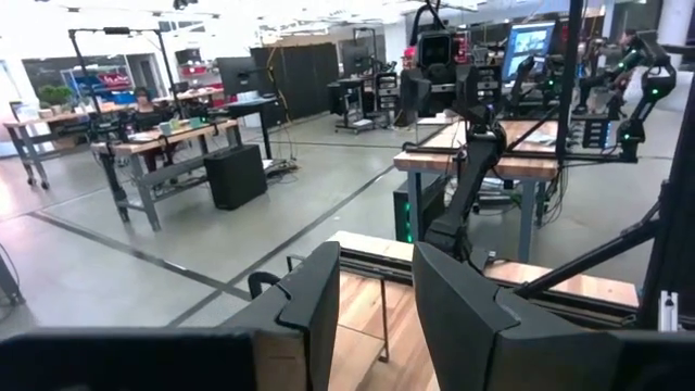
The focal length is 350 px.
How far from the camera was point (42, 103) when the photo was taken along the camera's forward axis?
4412 millimetres

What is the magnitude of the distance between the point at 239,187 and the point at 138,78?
230.7cm

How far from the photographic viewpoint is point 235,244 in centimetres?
269.1

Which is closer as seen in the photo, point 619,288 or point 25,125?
point 619,288

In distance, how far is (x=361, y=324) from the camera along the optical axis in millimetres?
695

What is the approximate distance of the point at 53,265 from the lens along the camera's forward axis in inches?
103.26

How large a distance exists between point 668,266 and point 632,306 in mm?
170

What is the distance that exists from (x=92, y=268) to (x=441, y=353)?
3.15 metres

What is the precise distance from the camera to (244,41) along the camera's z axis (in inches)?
195.02

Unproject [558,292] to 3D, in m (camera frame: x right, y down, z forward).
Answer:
(0.443, 0.201, 0.740)

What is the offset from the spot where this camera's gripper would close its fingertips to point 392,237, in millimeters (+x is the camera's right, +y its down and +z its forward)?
(305, 271, 2494)

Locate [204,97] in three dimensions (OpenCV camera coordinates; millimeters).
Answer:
(-1627, -1130, 3921)

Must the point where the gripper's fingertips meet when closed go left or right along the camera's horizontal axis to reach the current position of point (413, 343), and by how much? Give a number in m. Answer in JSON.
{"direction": "right", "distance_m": 0.112}

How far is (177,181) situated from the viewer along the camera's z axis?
11.648 feet

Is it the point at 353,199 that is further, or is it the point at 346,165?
the point at 346,165

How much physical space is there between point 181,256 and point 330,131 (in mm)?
3673

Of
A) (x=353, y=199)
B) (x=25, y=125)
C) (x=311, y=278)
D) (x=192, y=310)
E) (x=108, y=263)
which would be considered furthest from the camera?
(x=25, y=125)

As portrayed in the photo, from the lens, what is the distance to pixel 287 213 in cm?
315.3

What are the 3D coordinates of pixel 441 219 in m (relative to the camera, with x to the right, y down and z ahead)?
(0.201, 0.048, 0.774)

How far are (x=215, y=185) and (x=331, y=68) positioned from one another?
2.81 meters

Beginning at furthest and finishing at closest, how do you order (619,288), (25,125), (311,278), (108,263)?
(25,125), (108,263), (619,288), (311,278)

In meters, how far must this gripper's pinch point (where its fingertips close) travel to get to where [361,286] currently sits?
0.77

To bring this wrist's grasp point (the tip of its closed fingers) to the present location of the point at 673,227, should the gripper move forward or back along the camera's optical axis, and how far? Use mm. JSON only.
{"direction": "forward", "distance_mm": 425}

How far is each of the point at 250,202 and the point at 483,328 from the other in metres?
3.57

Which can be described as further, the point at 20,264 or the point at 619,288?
the point at 20,264

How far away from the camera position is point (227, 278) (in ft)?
7.52

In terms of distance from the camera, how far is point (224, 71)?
354.5 centimetres
